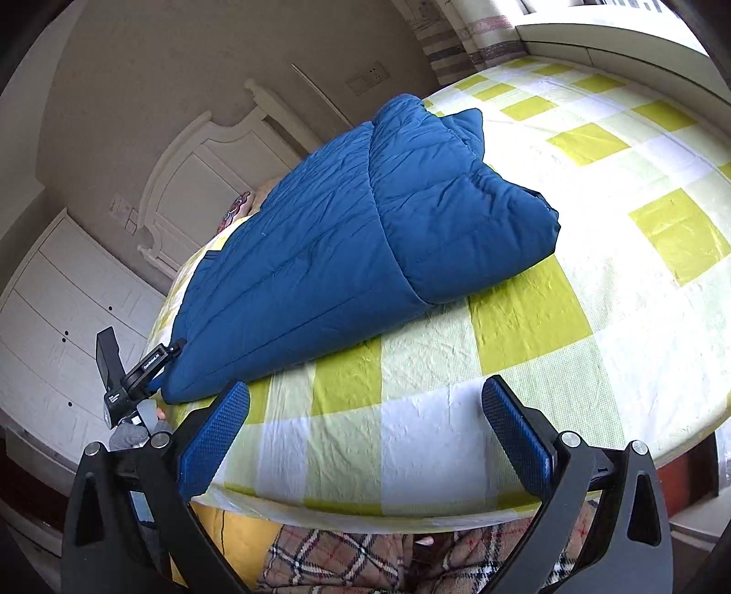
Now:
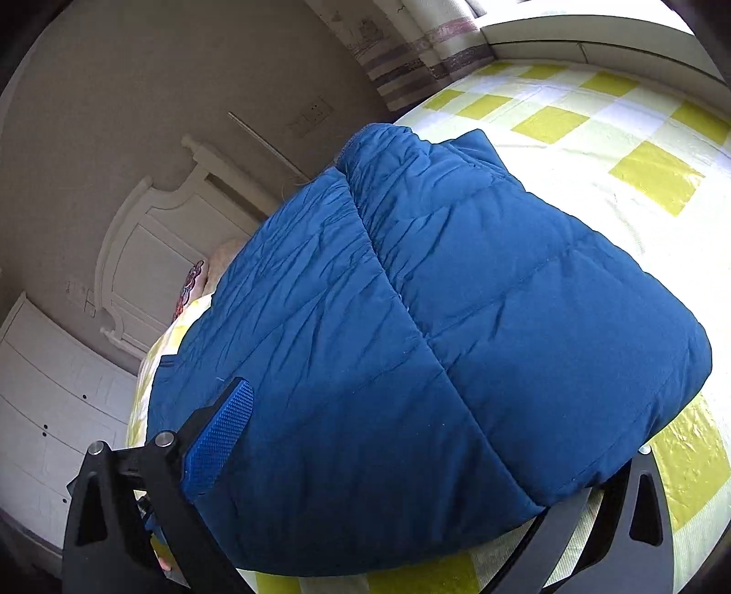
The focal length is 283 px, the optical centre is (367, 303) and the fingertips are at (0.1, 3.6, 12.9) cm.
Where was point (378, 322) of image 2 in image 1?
[358, 199]
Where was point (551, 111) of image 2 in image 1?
[536, 99]
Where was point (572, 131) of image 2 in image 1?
[539, 114]
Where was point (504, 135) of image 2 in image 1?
[493, 114]
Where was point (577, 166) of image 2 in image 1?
[526, 136]
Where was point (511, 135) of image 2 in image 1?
[498, 114]
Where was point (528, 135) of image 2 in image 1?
[508, 115]
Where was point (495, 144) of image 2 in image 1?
[485, 119]
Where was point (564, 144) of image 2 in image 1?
[528, 121]
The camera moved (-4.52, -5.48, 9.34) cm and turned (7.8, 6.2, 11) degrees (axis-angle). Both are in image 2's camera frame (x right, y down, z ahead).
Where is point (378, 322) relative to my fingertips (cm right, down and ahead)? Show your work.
In image 1: (358, 199)
Lens distortion: too large to triangulate
Depth by eye: about 12.5 cm
Right of the camera = (x - centre x) * depth / focal length = (378 - 367) * 12.5 / 283 = 0.5 cm
Down from the camera = (y - centre y) * depth / focal length = (322 - 303) * 12.5 / 283 = 0.8 cm
From the fingertips = (right, down, depth) - fingertips = (0.5, 0.8, 12.5) - (0.1, 3.6, 12.9) = (0.4, -2.8, -0.4) cm
If I closed now, would that point be between the fingertips? no
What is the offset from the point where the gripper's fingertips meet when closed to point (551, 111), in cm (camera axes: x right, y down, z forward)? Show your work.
In image 1: (536, 99)
Lens distortion: too large to triangulate
Depth by eye: about 16.9 cm
Right of the camera: about 16.5 cm
Down from the camera: about -17.3 cm
From the fingertips = (right, down, depth) - fingertips = (16.5, -17.3, 16.9) - (0.1, 3.6, 12.9) = (16.4, -20.9, 4.0) cm
If I closed now, would that point be between the fingertips? no
